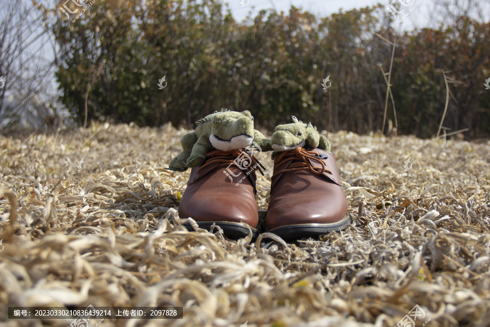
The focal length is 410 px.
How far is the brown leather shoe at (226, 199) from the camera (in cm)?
53.2
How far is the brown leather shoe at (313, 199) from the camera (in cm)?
53.4
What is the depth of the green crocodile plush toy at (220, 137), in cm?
56.4
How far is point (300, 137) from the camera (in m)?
0.573
